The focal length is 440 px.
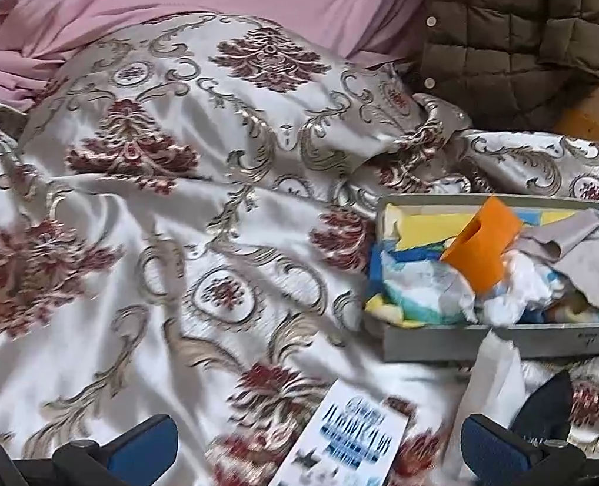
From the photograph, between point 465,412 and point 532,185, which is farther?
point 532,185

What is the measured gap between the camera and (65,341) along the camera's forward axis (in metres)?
0.260

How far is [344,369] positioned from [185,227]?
0.244 meters

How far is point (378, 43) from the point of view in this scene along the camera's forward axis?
3.277 ft

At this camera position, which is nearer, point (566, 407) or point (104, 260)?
point (566, 407)

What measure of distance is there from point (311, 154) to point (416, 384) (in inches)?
12.91

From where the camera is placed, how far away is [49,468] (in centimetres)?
7.9

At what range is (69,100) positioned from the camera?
1.675 feet

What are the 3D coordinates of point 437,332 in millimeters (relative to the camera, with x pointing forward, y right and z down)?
(305, 101, 64)

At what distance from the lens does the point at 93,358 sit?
25.6cm

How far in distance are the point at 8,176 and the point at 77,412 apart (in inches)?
12.22

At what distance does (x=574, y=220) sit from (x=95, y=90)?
0.571 m

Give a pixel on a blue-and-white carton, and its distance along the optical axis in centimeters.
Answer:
(338, 472), 20.1 centimeters

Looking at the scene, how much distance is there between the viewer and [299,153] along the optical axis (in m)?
0.535

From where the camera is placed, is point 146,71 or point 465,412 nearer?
point 465,412

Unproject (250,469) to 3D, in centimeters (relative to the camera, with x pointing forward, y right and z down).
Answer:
(22.1, -2.9, 12.5)

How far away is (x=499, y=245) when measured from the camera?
13.08 inches

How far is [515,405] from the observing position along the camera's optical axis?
0.242 metres
